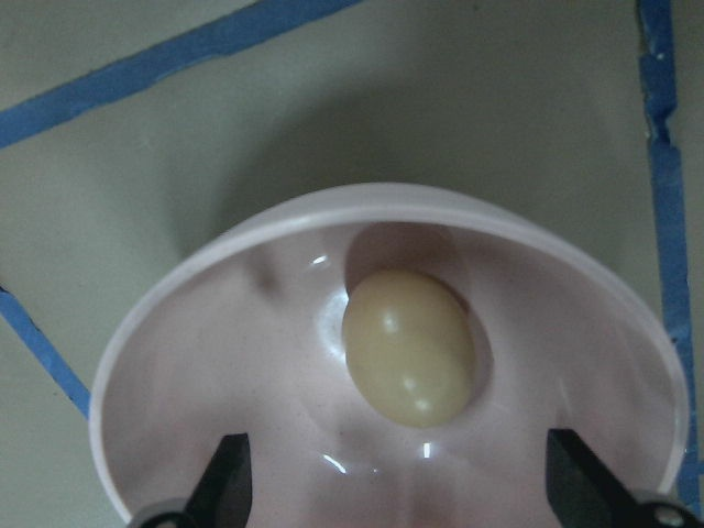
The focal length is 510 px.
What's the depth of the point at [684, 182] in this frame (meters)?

0.168 m

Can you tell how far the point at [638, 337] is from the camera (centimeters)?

14.1 cm

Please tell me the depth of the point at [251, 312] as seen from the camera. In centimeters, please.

17.2 cm

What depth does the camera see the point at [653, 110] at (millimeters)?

157 mm

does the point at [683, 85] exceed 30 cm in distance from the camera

No

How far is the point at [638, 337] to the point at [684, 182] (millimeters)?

62 mm

